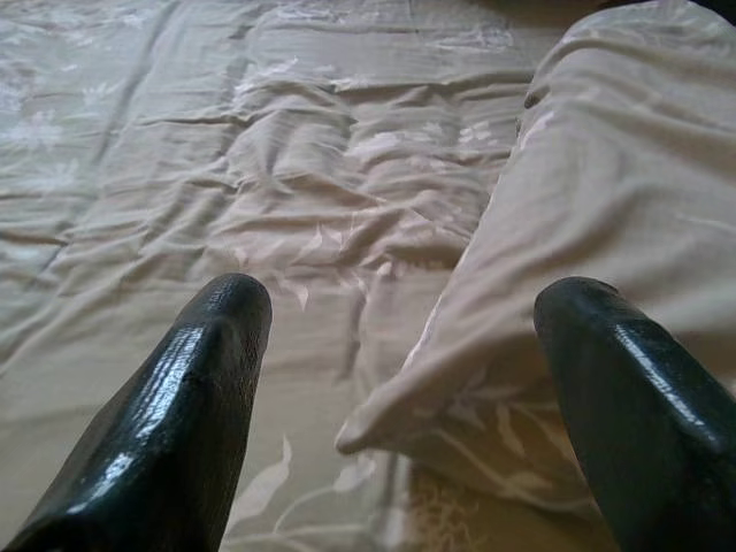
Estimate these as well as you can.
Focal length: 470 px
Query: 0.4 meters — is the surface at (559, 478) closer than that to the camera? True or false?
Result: True.
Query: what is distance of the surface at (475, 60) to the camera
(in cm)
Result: 71.1 centimeters.
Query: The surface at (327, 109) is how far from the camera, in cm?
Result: 60.7 centimeters.
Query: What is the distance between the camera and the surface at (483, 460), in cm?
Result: 28.0 centimeters.
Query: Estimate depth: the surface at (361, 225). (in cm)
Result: 45.9 centimeters.
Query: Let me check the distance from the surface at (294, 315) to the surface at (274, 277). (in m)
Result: 0.047 meters.
